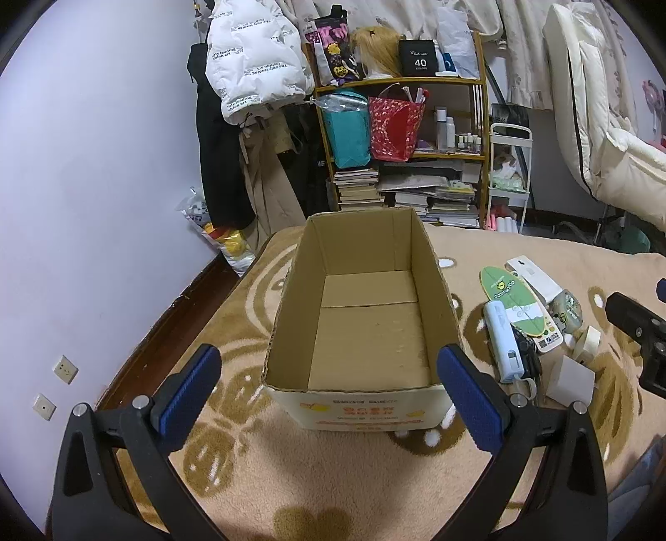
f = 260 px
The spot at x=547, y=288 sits 28.9 centimeters from the camera.
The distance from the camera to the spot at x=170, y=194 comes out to 95.1 centimeters.
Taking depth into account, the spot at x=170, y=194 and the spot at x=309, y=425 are 112.2 centimeters apart.
